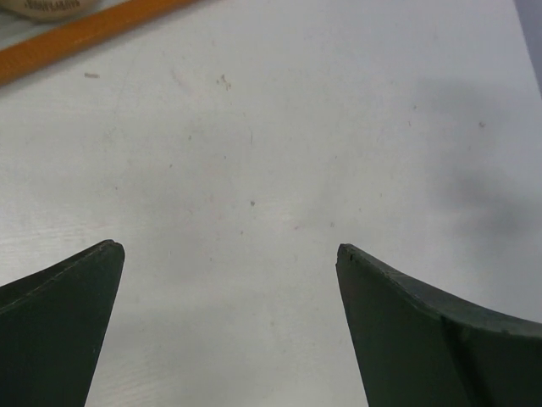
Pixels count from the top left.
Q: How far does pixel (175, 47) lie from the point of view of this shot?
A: 35.4cm.
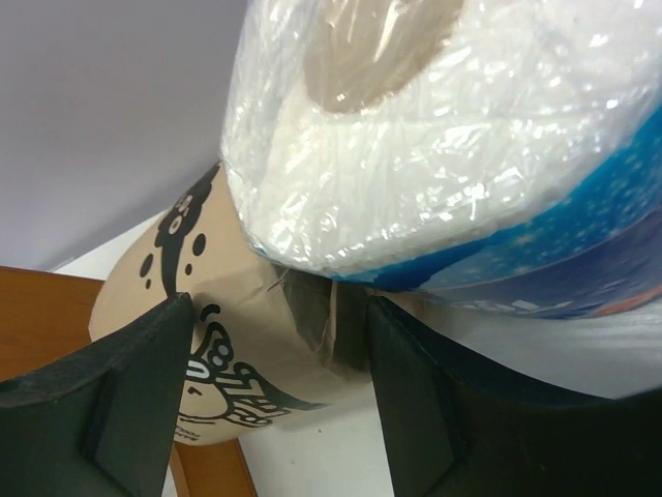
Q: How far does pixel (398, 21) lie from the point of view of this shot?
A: 9.1cm.
